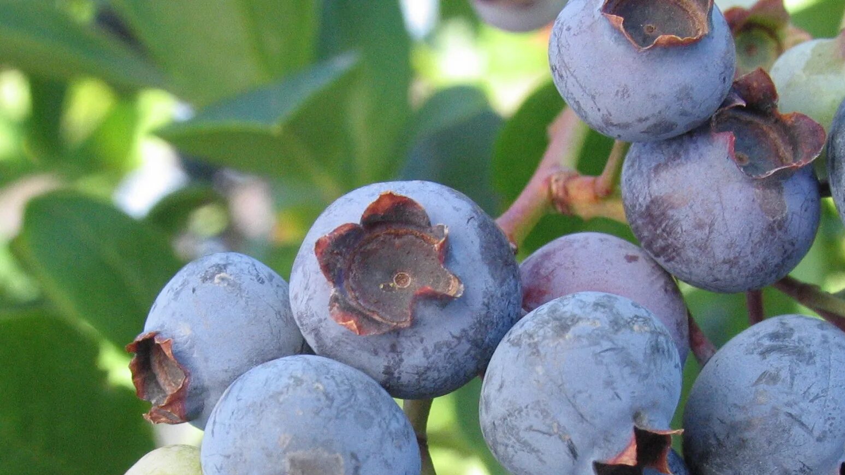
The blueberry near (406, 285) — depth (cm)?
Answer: 11.1
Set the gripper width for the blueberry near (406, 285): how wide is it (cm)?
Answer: 1.5
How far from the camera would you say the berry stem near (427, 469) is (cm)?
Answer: 11.8
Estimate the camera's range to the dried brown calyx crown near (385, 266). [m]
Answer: 0.111
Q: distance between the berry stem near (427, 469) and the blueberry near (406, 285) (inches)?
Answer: 0.6
